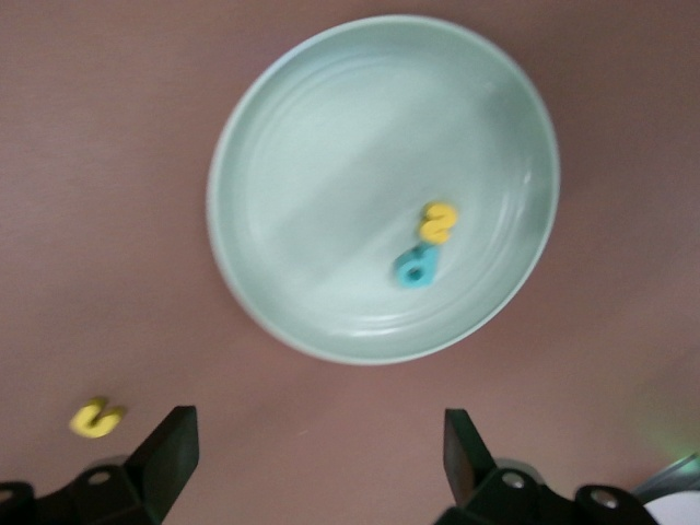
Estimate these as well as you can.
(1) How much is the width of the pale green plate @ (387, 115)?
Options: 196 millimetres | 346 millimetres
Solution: 196 millimetres
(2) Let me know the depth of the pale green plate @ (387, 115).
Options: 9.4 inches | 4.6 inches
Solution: 9.4 inches
